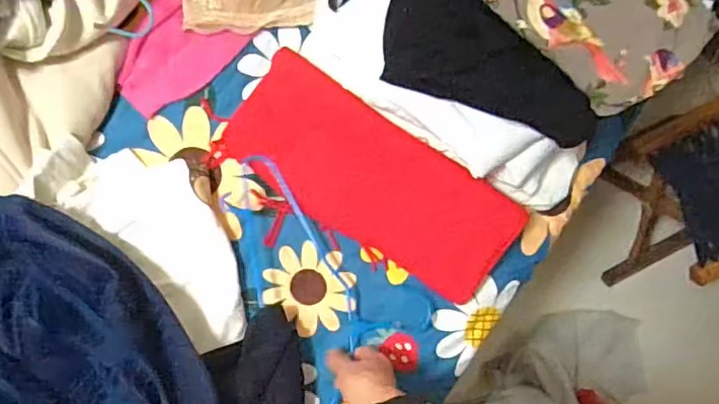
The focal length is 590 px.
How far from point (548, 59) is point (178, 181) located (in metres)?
0.41

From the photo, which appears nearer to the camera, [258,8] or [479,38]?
[479,38]

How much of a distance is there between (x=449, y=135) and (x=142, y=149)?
346mm

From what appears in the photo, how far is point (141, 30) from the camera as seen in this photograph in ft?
2.21

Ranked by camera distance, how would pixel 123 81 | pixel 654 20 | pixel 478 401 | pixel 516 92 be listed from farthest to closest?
pixel 478 401 → pixel 123 81 → pixel 516 92 → pixel 654 20

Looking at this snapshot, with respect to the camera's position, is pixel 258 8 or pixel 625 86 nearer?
pixel 625 86

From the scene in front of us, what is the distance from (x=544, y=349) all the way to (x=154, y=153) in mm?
864

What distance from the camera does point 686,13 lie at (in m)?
0.53

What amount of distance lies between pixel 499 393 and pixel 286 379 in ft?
2.34

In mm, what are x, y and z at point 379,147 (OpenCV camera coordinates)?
(21, -58, 685)

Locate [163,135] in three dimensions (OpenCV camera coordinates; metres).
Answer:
(-0.230, -0.075, 0.692)

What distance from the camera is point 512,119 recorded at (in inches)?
24.24

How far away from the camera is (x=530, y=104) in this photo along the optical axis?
23.59 inches

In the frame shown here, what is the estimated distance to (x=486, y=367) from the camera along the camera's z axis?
3.962 feet

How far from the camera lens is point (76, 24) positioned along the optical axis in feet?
2.08

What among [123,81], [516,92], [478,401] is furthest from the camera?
[478,401]

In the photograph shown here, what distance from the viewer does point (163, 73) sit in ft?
2.29

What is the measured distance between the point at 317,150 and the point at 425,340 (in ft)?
0.83

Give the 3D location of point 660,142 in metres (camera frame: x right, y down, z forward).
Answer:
(0.517, -0.096, 1.069)

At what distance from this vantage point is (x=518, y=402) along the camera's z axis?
1.15 m

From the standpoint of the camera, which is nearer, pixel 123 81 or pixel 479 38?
pixel 479 38

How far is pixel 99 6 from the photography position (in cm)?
64.1

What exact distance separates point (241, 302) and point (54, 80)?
1.049 feet
